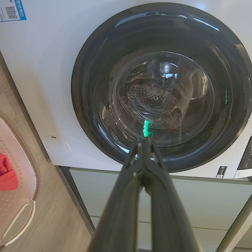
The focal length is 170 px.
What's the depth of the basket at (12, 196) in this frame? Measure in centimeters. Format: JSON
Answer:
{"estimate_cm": 49.5}
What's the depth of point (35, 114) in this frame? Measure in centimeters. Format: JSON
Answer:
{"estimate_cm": 62.2}
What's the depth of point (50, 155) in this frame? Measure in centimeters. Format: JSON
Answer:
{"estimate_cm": 74.1}
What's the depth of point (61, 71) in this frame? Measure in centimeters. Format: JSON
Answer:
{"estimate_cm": 49.5}
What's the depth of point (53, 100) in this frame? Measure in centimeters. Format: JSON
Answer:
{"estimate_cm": 56.4}
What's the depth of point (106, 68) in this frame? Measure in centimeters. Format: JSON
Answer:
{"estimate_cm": 44.7}
